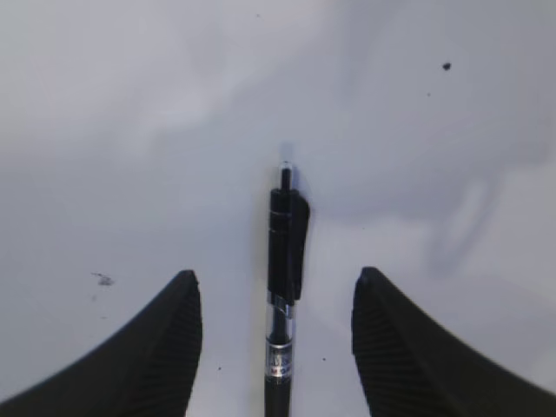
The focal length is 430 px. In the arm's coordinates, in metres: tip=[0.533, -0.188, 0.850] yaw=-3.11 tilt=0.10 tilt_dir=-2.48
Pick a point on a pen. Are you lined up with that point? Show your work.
Pen: at (285, 252)
Spot straight below the gripper: (262, 205)
Gap right in the picture ≈ 0.008 m
Gap up in the picture ≈ -0.016 m
Picture right, in the arm's axes = (cos(yaw), sin(yaw)) = (cos(-3.11), sin(-3.11)) = (-1.000, -0.032)
Picture up, in the arm's axes = (-sin(yaw), cos(yaw)) = (0.032, -1.000)
Move = gap right × picture right + gap up × picture up = 0.008 × (-1.000, -0.032) + (-0.016) × (0.032, -1.000) = (-0.009, 0.016) m
New position = tip + move = (0.533, -0.188) + (-0.009, 0.016) = (0.524, -0.172) m
Distance to move = √((-0.009)² + 0.016²) = 0.018 m
Lined up (within 0.02 m)? 0.018 < 0.02, so yes
